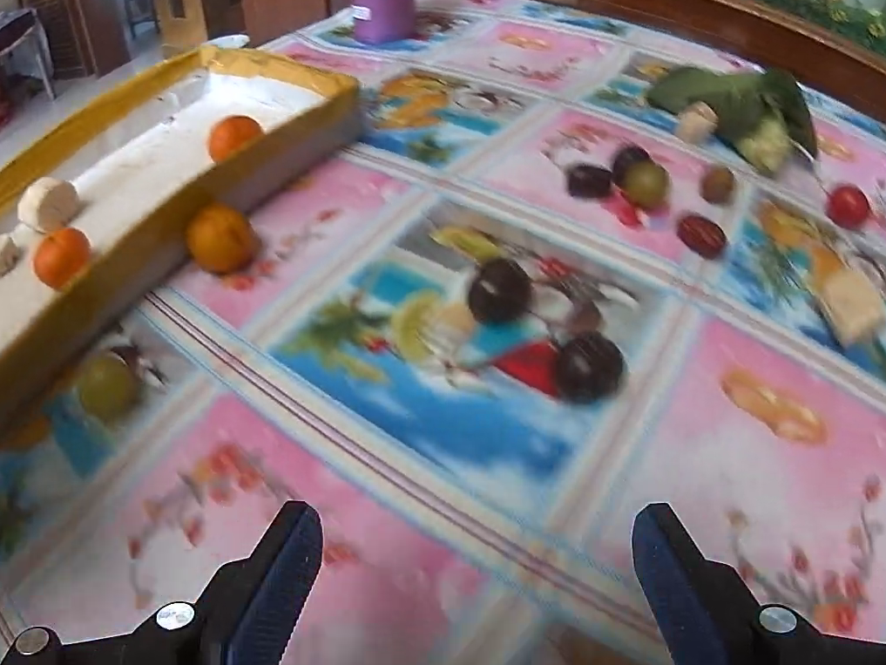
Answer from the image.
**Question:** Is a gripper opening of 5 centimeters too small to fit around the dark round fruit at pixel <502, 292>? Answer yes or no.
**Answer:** No.

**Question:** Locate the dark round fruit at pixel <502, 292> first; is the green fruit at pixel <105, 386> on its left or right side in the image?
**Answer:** Left.

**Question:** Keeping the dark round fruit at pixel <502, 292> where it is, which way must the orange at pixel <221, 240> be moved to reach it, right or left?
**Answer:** Right.

